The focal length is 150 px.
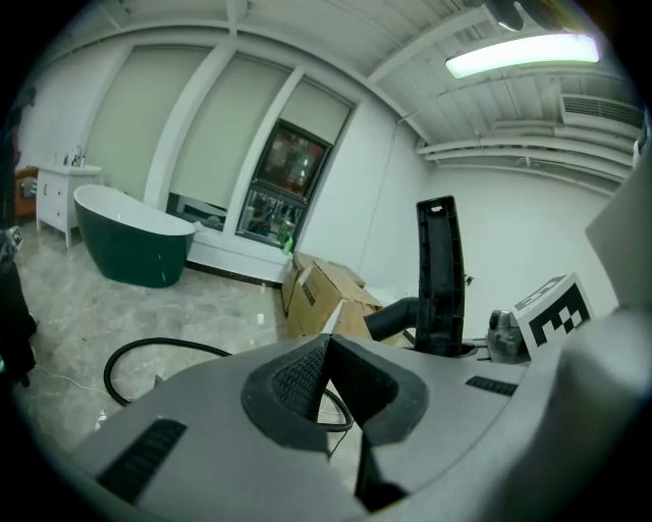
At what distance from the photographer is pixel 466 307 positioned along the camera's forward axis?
1329mm

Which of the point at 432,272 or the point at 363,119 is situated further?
the point at 363,119

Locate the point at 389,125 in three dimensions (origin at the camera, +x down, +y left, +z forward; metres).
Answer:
(-1.769, -0.809, 1.616)

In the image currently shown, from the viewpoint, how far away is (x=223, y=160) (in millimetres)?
1269

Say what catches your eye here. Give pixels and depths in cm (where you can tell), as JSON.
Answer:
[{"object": "nozzle", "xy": [441, 269], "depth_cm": 15.0}, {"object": "dark green bathtub", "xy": [132, 240]}]

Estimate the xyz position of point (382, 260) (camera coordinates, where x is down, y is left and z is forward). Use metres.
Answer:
(0.043, -0.795, 2.232)

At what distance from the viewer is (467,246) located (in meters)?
1.479

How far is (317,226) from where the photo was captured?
1727 millimetres

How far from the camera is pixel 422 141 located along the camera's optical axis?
69.78 inches

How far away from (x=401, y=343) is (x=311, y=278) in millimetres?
1529

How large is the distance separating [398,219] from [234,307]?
2303 millimetres

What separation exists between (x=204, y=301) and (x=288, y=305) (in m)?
0.753

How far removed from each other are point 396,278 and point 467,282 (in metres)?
0.981

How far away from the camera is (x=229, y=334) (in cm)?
94.1

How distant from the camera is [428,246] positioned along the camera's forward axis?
0.164m

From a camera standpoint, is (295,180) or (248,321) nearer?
(248,321)

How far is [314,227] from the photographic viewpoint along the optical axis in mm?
1715

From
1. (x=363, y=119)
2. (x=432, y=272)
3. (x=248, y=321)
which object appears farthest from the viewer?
(x=363, y=119)
